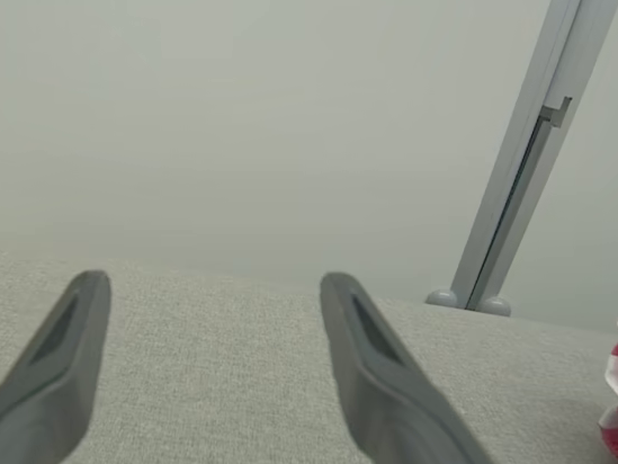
Query: What's the distance from my viewpoint to the spot at x=564, y=30? Use a full sentence.
Result: From the lens, the spot at x=564, y=30 is about 64.4 cm away.
Query: From the viewpoint of this shot, is the spot at x=48, y=77 under 30 cm away? Reply YES or NO.
Result: NO
Query: So is the spot at x=575, y=320 further from the camera than 41 cm, would you say? Reply YES or NO.
Result: YES
Query: Give me the range from the camera to the spot at x=402, y=225. Tell me briefly.
Result: The depth of the spot at x=402, y=225 is 72.8 cm.
Query: In three-dimensional space, how far apart are the spot at x=581, y=162 and the spot at x=564, y=30? Use a full sentence.
Result: A straight line from the spot at x=581, y=162 to the spot at x=564, y=30 would be 15.5 cm long.
Query: What distance separates the spot at x=485, y=121 from the camera? Use a full sentence.
Result: In camera coordinates, the spot at x=485, y=121 has a depth of 67.8 cm.
